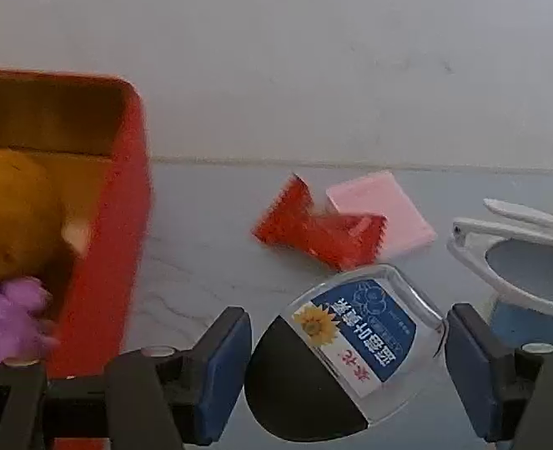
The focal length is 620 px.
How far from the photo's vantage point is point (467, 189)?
32.0 cm

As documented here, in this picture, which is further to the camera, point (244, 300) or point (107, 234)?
point (244, 300)

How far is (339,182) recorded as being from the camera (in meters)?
0.32

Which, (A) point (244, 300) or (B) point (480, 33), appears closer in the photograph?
(A) point (244, 300)

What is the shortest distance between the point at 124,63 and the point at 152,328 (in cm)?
18.2

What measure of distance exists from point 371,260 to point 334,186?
1.89 inches

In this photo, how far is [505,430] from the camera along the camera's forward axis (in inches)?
3.80

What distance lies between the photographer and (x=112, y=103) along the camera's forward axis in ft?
0.89

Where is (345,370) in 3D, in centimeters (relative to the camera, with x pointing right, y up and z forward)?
(1.6, -3.5, 14.7)

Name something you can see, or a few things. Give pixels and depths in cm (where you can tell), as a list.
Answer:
- pale table (439, 50): 39.6 cm
- red tin (122, 200): 24.2 cm
- white sunglasses (547, 267)

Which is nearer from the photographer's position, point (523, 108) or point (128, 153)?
point (128, 153)

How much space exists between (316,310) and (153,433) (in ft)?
0.27

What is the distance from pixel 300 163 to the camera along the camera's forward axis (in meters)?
0.33

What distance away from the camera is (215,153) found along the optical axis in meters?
0.33

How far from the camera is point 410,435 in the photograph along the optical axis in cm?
23.6

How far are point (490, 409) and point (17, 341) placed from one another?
15.9cm

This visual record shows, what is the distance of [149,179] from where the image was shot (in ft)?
0.96

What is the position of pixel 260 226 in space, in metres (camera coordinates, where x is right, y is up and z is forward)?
(-0.007, -0.001, 0.287)
